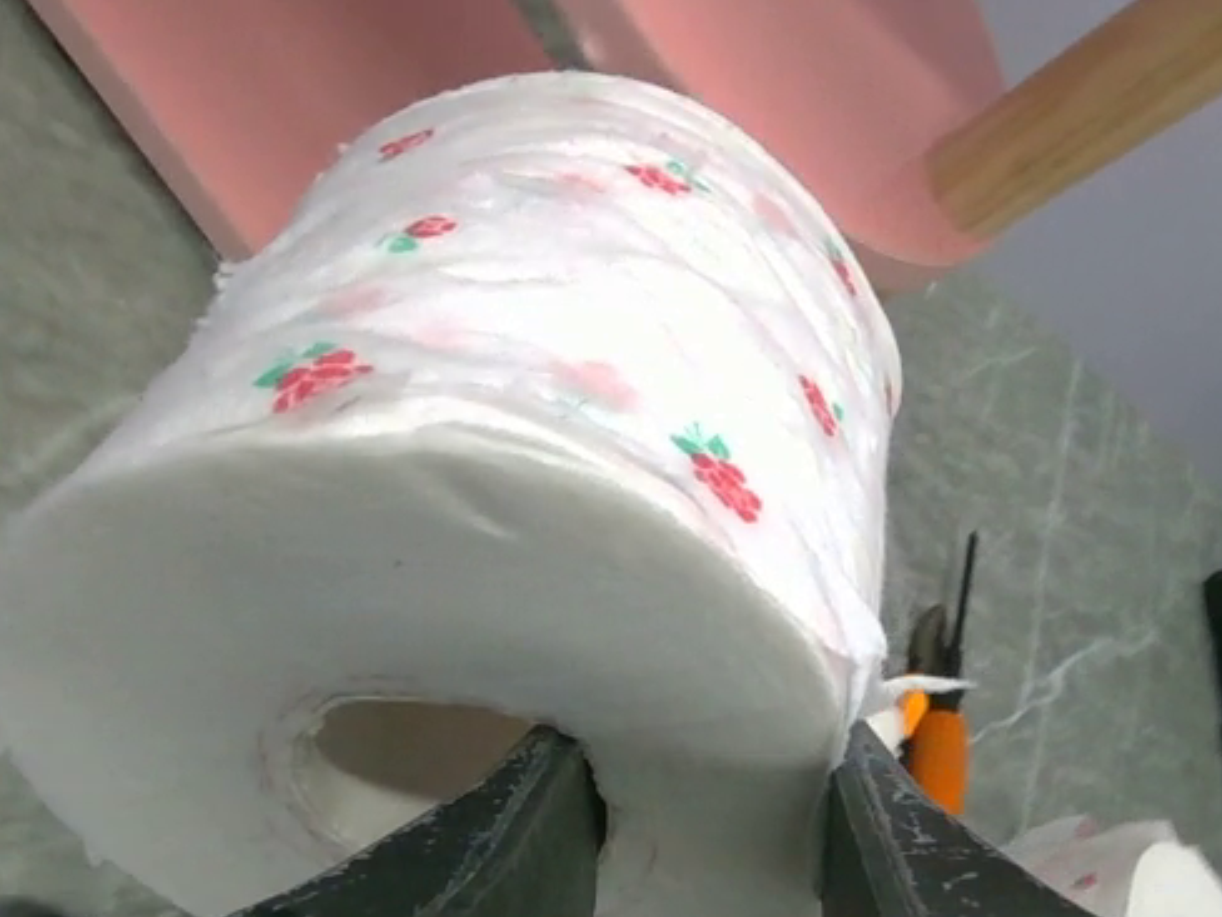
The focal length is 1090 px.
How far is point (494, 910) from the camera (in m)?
0.082
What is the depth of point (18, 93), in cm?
32.6
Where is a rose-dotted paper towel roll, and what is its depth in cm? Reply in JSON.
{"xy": [487, 474], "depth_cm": 10.1}
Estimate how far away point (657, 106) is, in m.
0.171
